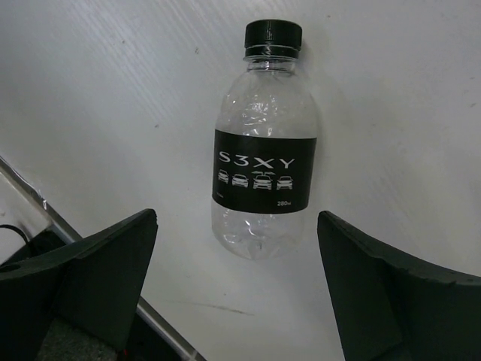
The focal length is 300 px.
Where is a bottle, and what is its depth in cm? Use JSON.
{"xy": [266, 125], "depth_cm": 15.2}
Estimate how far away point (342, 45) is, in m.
0.18
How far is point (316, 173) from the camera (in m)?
0.22
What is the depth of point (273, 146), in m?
0.15
